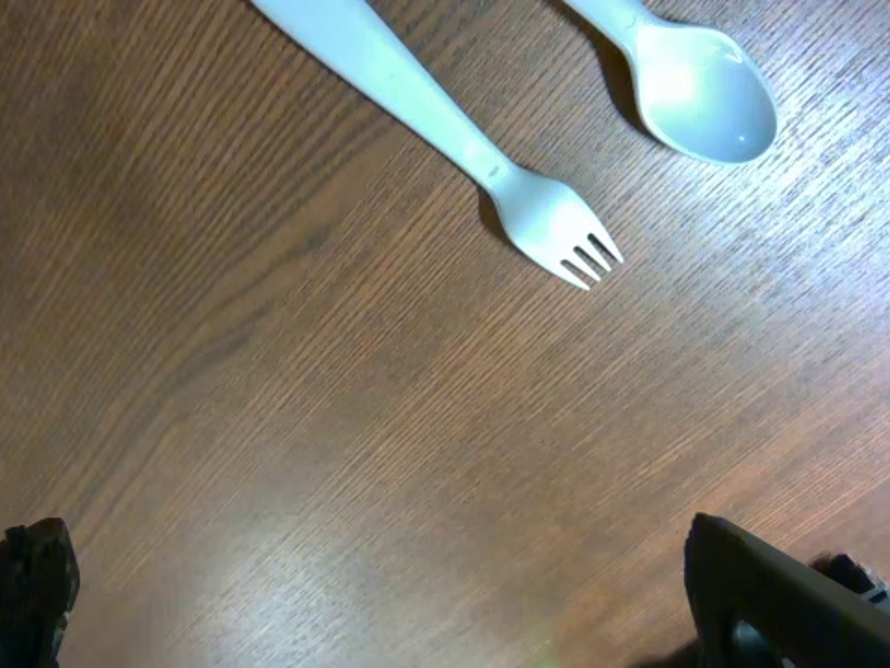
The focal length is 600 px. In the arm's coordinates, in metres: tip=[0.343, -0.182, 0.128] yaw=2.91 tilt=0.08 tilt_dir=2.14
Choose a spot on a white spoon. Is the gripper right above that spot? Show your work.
White spoon: at (701, 89)
Spot straight below the gripper: (346, 252)
Gap right in the picture: about 0.110 m
Gap up in the picture: about 0.055 m
Picture right, in the arm's axes = (cos(yaw), sin(yaw)) = (cos(2.91), sin(2.91)) = (-0.973, 0.230)
Picture up, in the arm's axes = (-sin(yaw), cos(yaw)) = (-0.230, -0.973)
Move = gap right * picture right + gap up * picture up = 0.110 * (-0.973, 0.230) + 0.055 * (-0.230, -0.973) = (-0.120, -0.028) m
New position = tip + move = (0.343, -0.182) + (-0.120, -0.028) = (0.223, -0.210) m
Length of the move = sqrt((-0.120)^2 + (-0.028)^2) = 0.123 m
Lined up (within 0.02 m)? 0.123 >= 0.02, so no
